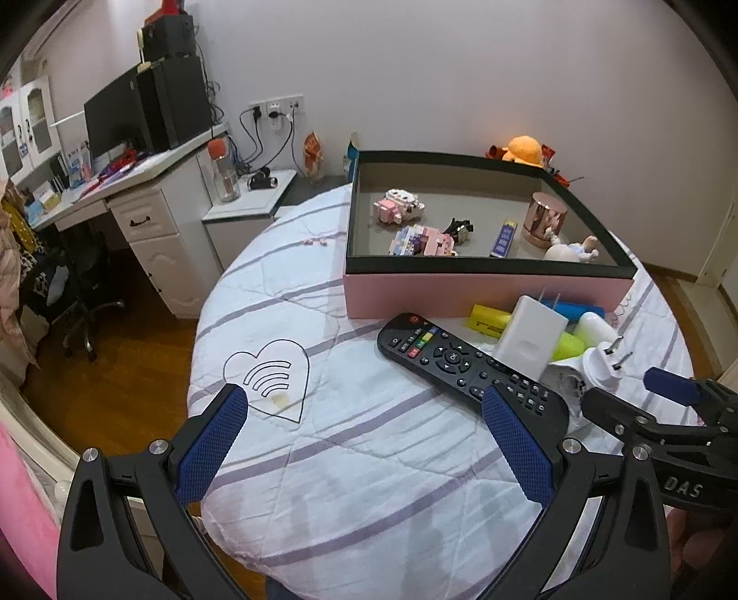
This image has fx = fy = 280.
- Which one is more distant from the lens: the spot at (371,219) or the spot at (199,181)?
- the spot at (199,181)
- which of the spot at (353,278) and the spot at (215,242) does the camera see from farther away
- the spot at (215,242)
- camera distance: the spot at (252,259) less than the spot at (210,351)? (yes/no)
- no
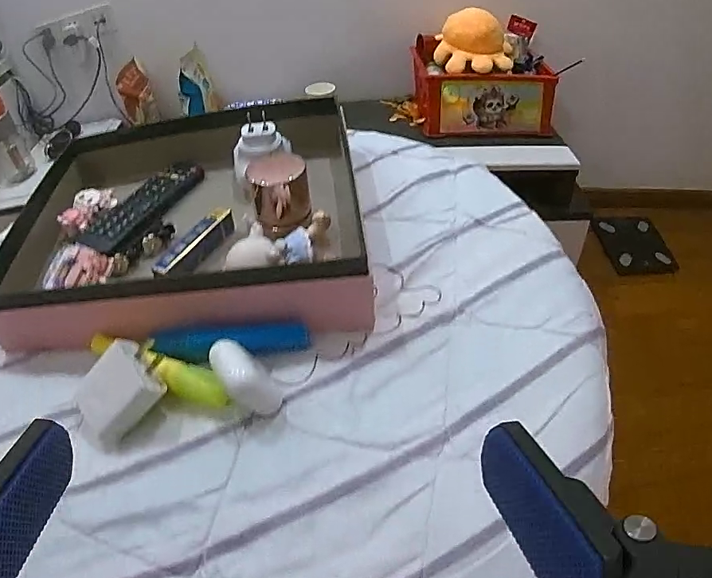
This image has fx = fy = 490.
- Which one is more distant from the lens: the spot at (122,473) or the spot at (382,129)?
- the spot at (382,129)
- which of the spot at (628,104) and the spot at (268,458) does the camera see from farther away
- the spot at (628,104)
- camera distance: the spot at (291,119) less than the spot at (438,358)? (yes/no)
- no
